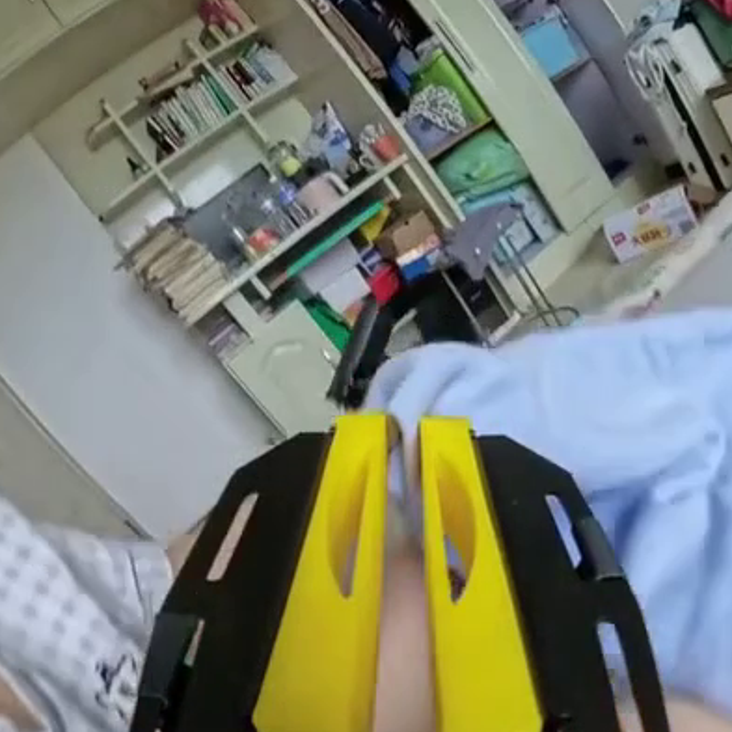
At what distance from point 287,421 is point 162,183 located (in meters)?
1.378

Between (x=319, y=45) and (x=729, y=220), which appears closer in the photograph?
(x=729, y=220)

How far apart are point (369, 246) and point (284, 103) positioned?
966mm

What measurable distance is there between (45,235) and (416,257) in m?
1.913

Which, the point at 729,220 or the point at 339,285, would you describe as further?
the point at 339,285

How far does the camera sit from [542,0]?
2499 mm

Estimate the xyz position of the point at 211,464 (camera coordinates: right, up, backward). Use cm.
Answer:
(-85.4, -52.7, -277.9)

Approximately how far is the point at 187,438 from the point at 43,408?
2.607 ft

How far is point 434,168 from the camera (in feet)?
8.108

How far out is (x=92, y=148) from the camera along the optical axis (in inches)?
97.54

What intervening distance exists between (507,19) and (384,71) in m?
0.773

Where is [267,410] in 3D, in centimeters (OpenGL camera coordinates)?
(-42.7, -18.7, -223.1)

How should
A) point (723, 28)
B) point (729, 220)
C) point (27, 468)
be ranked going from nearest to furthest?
point (729, 220), point (723, 28), point (27, 468)

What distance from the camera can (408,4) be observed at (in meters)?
2.283

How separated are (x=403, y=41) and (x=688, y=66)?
1347 mm

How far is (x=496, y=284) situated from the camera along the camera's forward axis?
244.0cm

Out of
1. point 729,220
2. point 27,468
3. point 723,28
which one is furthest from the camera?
point 27,468

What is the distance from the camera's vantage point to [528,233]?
2.618 meters

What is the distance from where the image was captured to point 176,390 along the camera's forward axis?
2.697 metres

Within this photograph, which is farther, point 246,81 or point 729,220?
point 246,81

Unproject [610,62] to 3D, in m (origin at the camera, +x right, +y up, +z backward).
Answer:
(1.293, 1.700, -2.447)

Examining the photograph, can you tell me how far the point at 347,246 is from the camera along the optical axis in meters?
2.588

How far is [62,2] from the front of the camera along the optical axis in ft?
6.176
